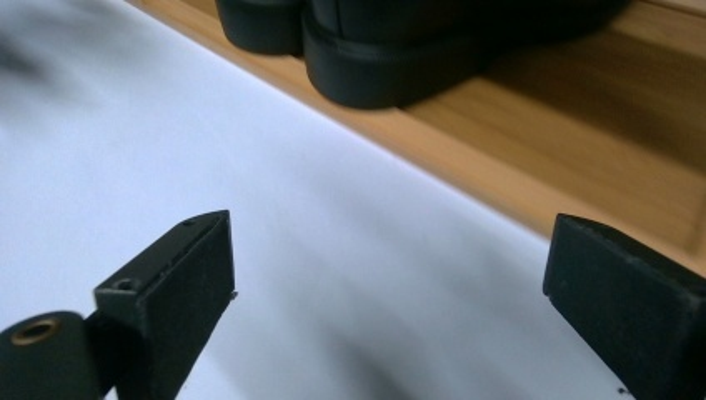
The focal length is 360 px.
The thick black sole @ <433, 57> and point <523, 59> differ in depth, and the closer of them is the thick black sole @ <433, 57>.
